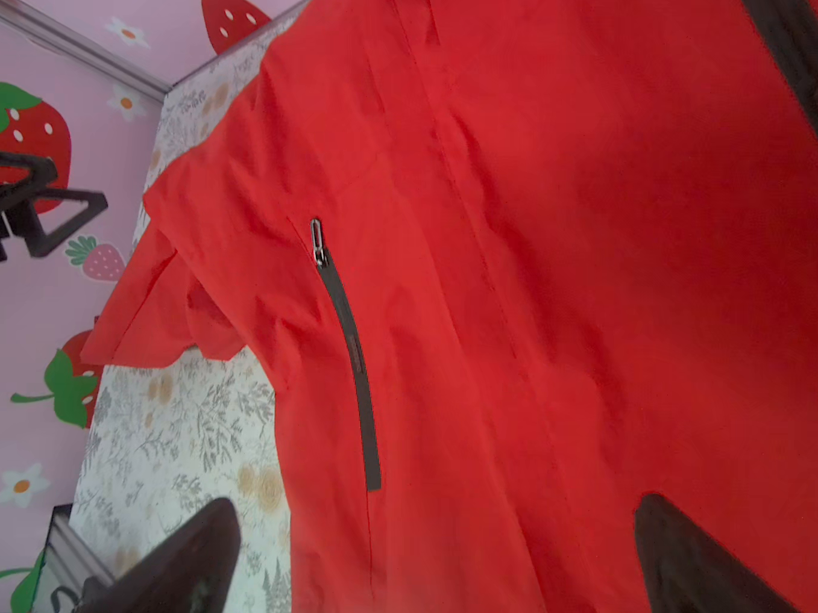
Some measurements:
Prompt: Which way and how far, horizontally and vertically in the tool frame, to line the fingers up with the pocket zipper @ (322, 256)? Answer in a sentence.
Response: It's 9.5 cm to the left and 3.6 cm down in the gripper's frame.

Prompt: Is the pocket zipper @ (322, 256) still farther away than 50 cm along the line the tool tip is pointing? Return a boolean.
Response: False

